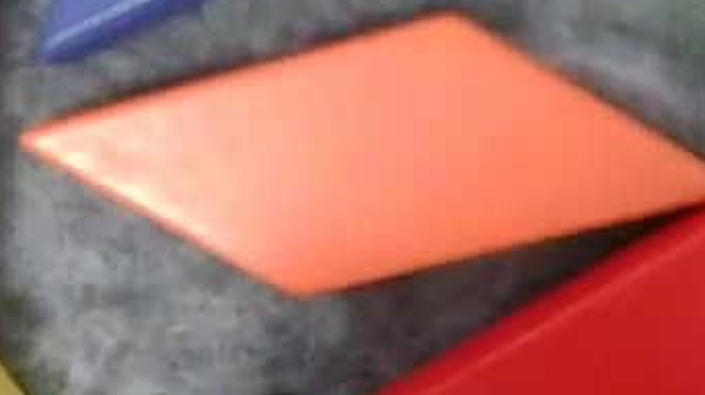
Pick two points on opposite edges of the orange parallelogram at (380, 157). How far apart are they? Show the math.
Real size ≈ 2.6 cm
Endpoints: (352, 37), (408, 273)
Apparent size = √((408 − 352)² + (273 − 37)²) = 243 px
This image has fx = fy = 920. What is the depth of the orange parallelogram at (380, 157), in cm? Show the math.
Distance from the camera = focal length × real size / apparent size = 920 × 2.6 / 243 = 9.8 cm
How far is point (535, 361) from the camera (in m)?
0.103
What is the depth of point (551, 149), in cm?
9.7
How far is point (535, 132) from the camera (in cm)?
9.7
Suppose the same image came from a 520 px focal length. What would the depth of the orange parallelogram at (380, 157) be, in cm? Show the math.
Distance from the camera = focal length × real size / apparent size = 520 × 2.6 / 243 = 5.6 cm
